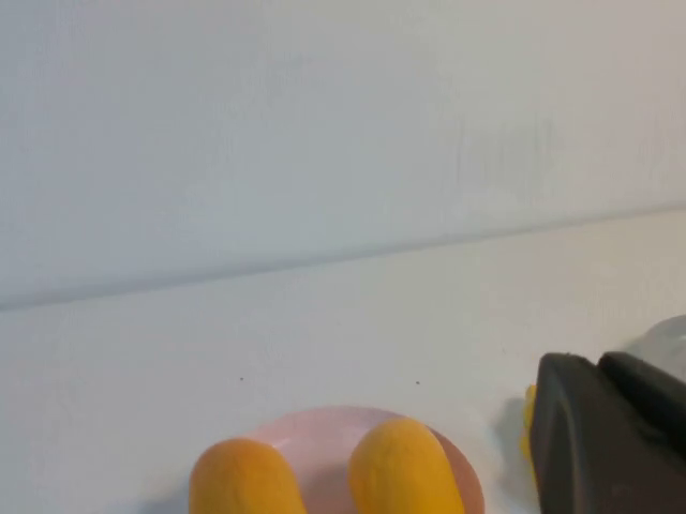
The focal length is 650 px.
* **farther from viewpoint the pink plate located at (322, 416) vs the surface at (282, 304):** the surface at (282, 304)
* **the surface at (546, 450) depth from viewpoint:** 8.4 cm
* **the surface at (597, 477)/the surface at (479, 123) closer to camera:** the surface at (597, 477)
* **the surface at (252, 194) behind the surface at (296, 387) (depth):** 19.0 cm
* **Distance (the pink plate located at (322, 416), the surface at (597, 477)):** 43.3 cm
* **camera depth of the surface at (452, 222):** 85.8 cm
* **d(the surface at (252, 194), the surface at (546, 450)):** 69.5 cm
